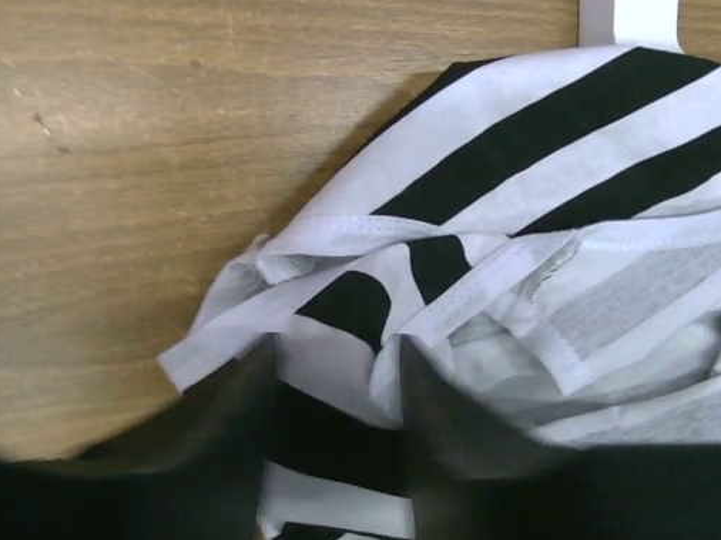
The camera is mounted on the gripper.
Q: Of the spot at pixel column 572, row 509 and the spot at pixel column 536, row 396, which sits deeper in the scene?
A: That's the spot at pixel column 536, row 396.
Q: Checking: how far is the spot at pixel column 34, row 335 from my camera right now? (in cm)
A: That's 17.6 centimetres.
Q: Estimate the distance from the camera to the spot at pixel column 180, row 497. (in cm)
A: 6.7 centimetres.
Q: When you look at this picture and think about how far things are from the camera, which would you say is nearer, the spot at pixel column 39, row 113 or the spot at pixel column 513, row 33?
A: The nearer one is the spot at pixel column 39, row 113.
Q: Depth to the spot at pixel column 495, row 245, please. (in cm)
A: Maybe 18.3 centimetres.
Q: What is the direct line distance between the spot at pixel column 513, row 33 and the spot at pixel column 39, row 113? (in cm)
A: Straight line: 16.4 centimetres.
